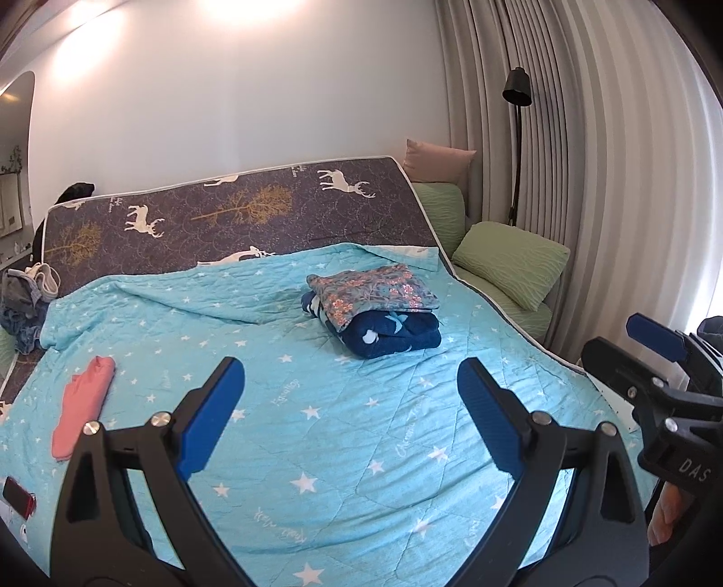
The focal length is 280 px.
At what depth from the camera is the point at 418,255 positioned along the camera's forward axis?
102.5 centimetres

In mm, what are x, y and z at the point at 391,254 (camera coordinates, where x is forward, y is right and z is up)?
(1002, 154, 113)

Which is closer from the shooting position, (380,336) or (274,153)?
(380,336)

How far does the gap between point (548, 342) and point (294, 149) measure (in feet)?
4.997

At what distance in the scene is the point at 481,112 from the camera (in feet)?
3.602

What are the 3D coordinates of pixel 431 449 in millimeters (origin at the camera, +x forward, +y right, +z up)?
(300, 104, -208)

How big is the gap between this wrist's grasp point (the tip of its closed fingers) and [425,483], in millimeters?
246

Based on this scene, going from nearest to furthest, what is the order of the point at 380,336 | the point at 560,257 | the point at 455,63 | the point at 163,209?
the point at 380,336, the point at 560,257, the point at 163,209, the point at 455,63

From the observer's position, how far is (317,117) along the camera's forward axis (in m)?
1.208

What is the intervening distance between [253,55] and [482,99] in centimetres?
117.5

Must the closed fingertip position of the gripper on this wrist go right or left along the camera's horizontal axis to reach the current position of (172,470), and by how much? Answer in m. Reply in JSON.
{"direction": "left", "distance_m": 0.044}

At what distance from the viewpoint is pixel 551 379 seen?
454 mm

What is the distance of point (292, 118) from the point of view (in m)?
1.174

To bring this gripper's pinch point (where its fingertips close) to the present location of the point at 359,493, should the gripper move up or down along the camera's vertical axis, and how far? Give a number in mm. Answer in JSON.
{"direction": "down", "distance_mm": 196}

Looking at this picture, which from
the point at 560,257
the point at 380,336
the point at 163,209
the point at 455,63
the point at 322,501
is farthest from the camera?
the point at 455,63

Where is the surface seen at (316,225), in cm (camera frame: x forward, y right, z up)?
(107.6, -13.1, 23.6)

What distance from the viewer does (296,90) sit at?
112.4 centimetres

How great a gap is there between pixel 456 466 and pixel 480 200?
4.500 feet

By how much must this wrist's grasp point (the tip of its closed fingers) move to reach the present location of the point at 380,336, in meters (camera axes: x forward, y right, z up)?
(0.343, 0.054, -0.053)

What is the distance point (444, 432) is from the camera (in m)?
0.326

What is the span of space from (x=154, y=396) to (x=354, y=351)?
0.383 meters

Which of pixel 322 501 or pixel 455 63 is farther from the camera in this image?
pixel 455 63

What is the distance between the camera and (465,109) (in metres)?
1.234

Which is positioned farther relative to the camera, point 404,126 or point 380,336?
point 404,126

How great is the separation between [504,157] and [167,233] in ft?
5.149

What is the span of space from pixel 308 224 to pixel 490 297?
2.413 feet

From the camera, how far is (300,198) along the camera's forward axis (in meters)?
1.128
